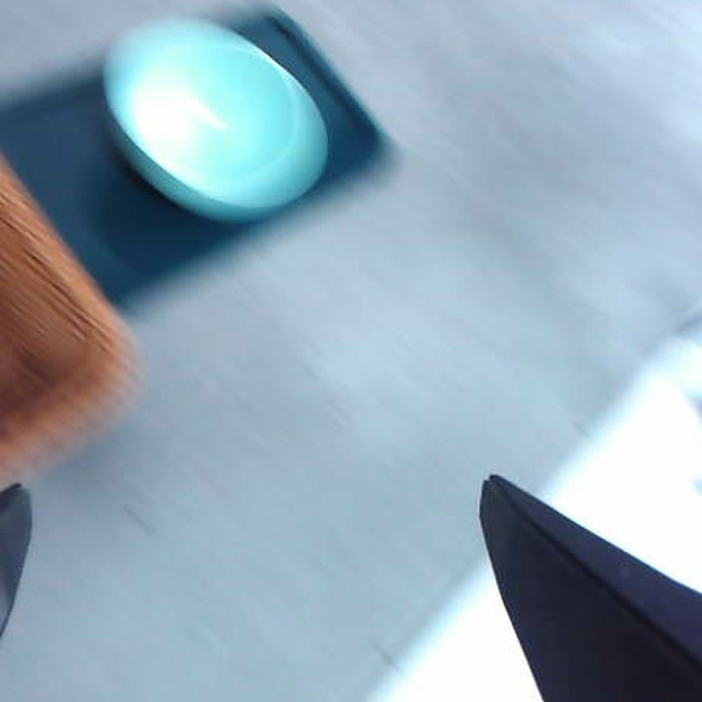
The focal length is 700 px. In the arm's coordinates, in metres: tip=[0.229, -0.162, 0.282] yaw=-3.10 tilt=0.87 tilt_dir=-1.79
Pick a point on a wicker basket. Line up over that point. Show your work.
Wicker basket: at (33, 350)
Where the gripper would land: (110, 627)
Gap right in the picture ≈ -0.055 m
Gap up in the picture ≈ 0.130 m
Picture right, in the arm's axes = (cos(yaw), sin(yaw)) = (cos(-3.10), sin(-3.10)) = (-0.999, -0.042)
Picture up, in the arm's axes = (-sin(yaw), cos(yaw)) = (0.042, -0.999)
Move = gap right · picture right + gap up · picture up = -0.055 · (-0.999, -0.042) + 0.130 · (0.042, -0.999) = (0.060, -0.128) m
Goal = tip + move = (0.229, -0.162) + (0.060, -0.128) = (0.289, -0.290) m
Length of the move = √(0.060² + (-0.128)²) = 0.141 m
Lined up before moving (within 0.02 m)? 0.141 ≥ 0.02, so no
